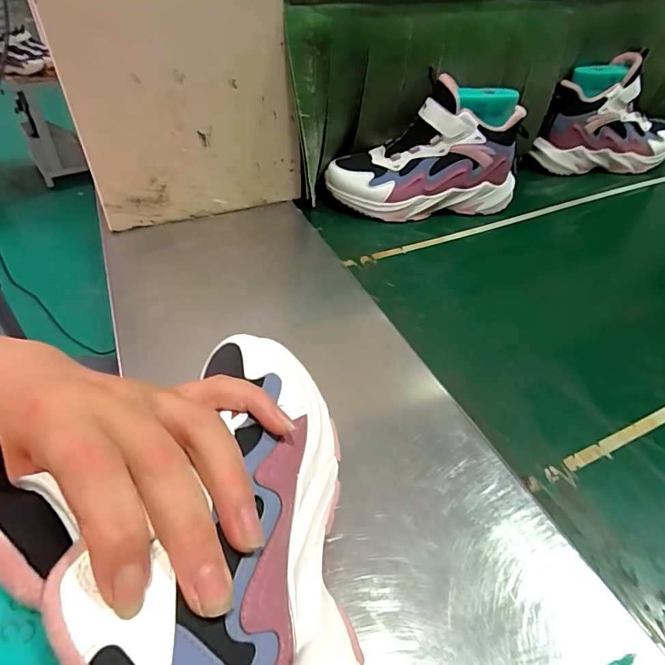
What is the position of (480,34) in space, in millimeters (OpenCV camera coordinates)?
(182, -366, 562)

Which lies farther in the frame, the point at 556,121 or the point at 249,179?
the point at 556,121

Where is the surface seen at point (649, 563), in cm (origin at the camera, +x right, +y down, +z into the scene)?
(20.9, 15.2, 30.1)

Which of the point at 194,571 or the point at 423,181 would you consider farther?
the point at 423,181

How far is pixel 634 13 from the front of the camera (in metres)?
0.648

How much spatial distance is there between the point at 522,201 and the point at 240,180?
0.487 meters

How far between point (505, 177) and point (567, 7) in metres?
0.215

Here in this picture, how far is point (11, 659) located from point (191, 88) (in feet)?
1.618

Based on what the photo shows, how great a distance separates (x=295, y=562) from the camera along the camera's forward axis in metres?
0.194

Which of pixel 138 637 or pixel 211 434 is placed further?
pixel 211 434

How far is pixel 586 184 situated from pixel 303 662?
31.93 inches

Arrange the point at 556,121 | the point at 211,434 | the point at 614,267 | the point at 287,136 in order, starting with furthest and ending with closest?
the point at 614,267, the point at 556,121, the point at 287,136, the point at 211,434

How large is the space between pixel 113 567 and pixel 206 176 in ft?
1.595

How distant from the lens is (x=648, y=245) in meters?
1.075

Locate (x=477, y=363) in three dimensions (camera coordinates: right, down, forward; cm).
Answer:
(13.2, 2.8, 41.7)

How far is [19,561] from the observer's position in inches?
5.05

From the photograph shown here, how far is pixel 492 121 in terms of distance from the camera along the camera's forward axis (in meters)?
0.585

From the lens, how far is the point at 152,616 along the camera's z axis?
5.49 inches

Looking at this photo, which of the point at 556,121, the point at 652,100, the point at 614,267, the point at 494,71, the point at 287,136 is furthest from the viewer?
the point at 614,267

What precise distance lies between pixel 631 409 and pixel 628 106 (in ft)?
1.814

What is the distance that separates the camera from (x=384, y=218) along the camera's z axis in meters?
0.620

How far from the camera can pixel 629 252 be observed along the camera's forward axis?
110.4 cm

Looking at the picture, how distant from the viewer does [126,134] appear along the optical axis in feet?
1.630
